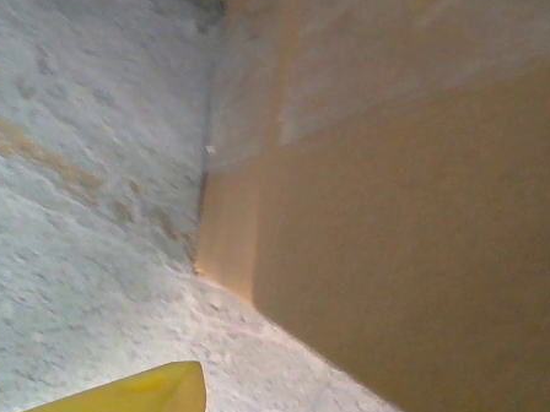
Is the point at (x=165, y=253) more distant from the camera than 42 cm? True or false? False.
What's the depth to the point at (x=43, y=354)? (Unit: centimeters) Approximately 16.7 cm.
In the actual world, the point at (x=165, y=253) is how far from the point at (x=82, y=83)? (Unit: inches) Approximately 2.6 in.
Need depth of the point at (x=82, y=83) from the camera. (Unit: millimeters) Approximately 169 mm.
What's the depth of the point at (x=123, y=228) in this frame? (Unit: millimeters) Approximately 175 mm.
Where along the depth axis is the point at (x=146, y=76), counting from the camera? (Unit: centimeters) Approximately 17.6 cm.
